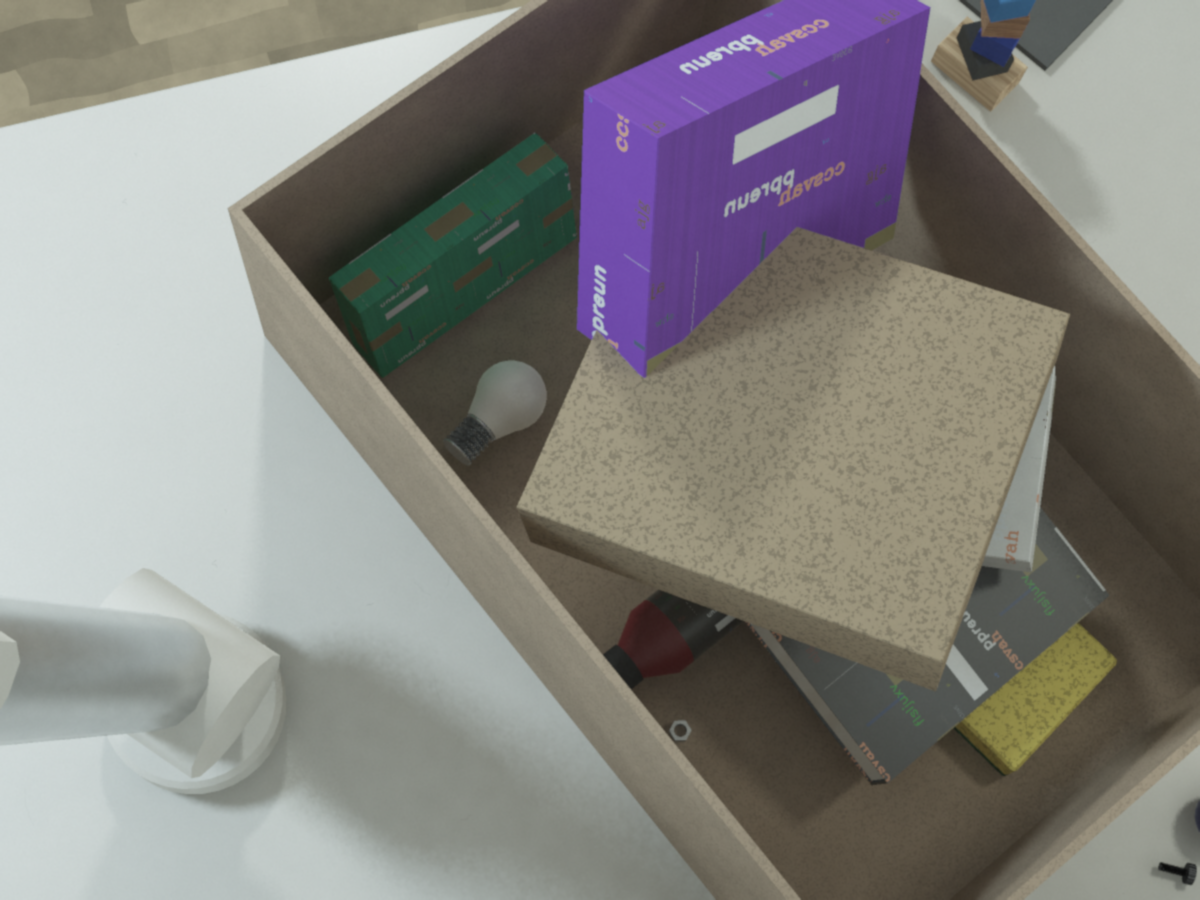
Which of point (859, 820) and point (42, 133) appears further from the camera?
point (42, 133)

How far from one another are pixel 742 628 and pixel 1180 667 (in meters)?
0.303

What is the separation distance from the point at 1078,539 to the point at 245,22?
1.392m

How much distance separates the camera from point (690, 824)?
1.191 meters

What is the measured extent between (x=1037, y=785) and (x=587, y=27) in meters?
0.590

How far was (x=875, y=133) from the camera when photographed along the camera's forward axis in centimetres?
119.8

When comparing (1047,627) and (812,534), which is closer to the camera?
(812,534)

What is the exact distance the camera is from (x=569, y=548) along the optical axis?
1.180m

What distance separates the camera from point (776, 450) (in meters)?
1.141

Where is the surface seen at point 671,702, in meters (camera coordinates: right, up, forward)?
(0.048, -0.170, 1.329)

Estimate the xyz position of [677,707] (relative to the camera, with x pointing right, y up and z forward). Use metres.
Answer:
(0.052, -0.173, 1.328)

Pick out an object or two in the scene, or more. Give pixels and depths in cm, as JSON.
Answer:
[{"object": "bulb", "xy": [498, 408], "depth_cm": 133.8}, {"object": "bolt", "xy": [1184, 872], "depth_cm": 131.0}]

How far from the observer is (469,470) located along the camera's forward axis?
1.367 meters

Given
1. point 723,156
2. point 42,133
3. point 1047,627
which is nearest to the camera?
point 723,156

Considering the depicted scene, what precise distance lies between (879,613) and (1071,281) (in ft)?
0.919

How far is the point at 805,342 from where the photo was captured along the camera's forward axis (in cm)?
116.4

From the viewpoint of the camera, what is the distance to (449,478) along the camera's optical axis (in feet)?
3.739

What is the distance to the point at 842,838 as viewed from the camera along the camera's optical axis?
130.9cm
